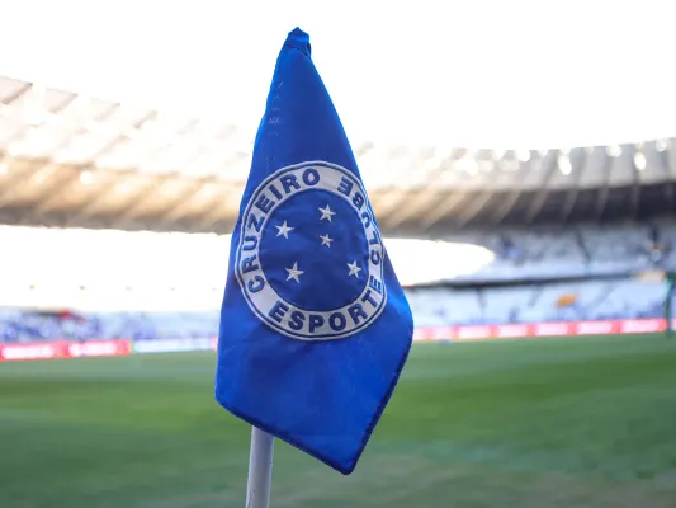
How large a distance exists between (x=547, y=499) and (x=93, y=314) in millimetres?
13556

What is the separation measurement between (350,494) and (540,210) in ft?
54.5

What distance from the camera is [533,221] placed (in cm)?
1964

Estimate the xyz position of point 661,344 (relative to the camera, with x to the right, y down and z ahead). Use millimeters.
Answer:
(4763, 1335, 11668)

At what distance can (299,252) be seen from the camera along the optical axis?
1.26m

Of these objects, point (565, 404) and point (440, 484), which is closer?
point (440, 484)

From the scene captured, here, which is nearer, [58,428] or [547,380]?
[58,428]

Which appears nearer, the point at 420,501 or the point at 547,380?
the point at 420,501

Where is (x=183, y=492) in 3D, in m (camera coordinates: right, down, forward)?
(-0.65, 1.00, 3.32)

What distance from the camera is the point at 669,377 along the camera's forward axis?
22.8ft

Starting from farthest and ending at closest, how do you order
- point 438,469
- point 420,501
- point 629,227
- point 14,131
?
point 629,227 → point 14,131 → point 438,469 → point 420,501

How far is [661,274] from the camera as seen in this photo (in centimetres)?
1932

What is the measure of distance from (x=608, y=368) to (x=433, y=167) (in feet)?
26.0

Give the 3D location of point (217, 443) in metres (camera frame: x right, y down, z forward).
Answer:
(-0.69, 1.08, 4.53)

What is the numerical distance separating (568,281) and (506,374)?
12.0 meters

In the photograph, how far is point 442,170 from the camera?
16092 millimetres

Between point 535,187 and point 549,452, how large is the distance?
14365mm

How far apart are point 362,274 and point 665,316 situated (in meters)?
16.7

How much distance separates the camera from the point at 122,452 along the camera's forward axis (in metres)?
4.38

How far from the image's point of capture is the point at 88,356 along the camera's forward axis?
46.2 ft

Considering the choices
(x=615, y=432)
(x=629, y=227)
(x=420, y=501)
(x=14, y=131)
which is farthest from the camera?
(x=629, y=227)

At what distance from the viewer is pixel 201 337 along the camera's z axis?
52.6 feet

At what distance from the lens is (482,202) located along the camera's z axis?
1798 cm
